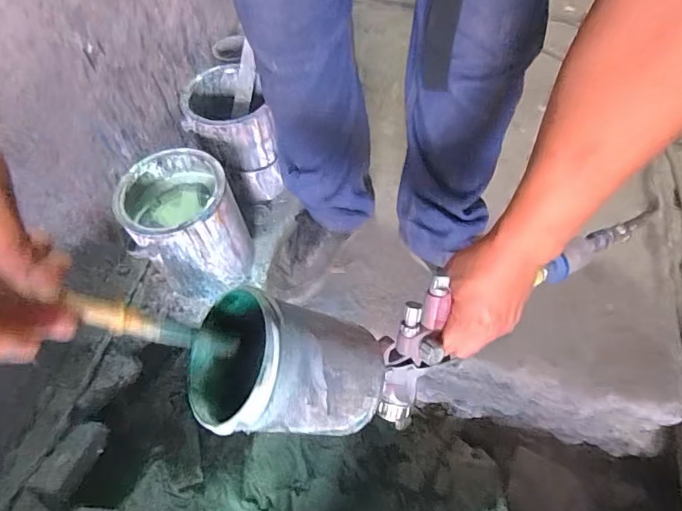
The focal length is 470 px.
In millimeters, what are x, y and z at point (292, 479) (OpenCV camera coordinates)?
(-86, 401, 834)

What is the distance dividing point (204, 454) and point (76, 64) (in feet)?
2.331

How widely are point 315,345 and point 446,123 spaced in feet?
1.387

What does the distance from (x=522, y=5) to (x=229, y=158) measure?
53.5 cm

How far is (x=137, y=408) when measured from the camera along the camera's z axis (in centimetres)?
93.6

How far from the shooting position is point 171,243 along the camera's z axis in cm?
66.3

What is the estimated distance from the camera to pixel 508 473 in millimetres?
831

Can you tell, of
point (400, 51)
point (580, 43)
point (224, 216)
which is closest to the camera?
point (580, 43)

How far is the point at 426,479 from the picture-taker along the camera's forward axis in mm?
859

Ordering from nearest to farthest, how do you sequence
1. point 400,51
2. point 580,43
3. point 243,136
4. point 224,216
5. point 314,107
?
point 580,43
point 314,107
point 224,216
point 243,136
point 400,51

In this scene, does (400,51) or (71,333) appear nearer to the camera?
(71,333)

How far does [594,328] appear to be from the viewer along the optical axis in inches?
29.47

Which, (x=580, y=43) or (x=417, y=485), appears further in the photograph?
(x=417, y=485)

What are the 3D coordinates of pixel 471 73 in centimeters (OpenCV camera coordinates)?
(15.4, -21.4, 54.8)

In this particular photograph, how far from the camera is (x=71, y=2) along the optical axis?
656mm

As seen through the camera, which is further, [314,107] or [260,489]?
[260,489]

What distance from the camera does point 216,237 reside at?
2.316 feet

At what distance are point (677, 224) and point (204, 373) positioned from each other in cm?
88.7

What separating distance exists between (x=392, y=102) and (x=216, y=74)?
0.415 m

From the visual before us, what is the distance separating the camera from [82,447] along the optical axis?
2.401ft

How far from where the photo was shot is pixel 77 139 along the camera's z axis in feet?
2.329

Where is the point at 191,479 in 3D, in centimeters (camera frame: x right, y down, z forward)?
(-28.3, 42.6, 88.5)

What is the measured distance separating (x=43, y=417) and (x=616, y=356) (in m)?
0.890
